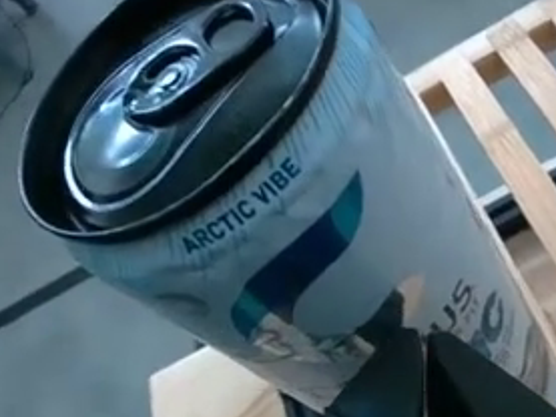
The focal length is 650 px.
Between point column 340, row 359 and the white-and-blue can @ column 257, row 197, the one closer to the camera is the white-and-blue can @ column 257, row 197.
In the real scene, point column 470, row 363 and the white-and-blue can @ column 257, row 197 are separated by 3.7 cm, point to point.
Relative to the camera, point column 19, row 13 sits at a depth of 348.7 cm.
